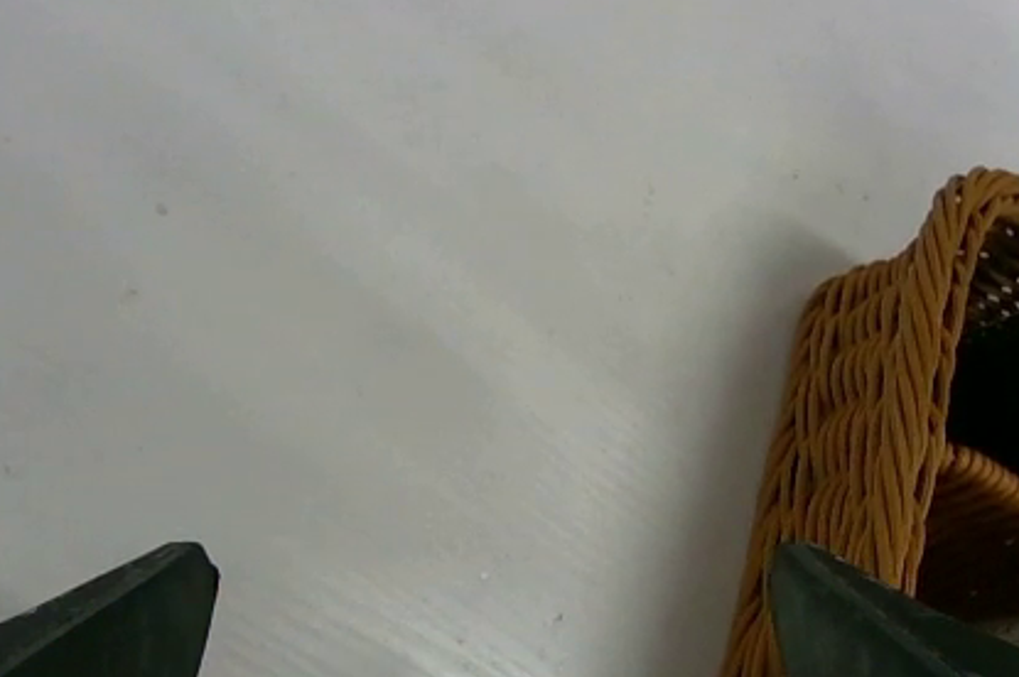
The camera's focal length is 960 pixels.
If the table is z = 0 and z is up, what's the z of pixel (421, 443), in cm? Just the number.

0.0

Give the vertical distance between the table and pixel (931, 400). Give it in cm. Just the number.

5.8

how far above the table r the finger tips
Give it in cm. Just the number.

8.1

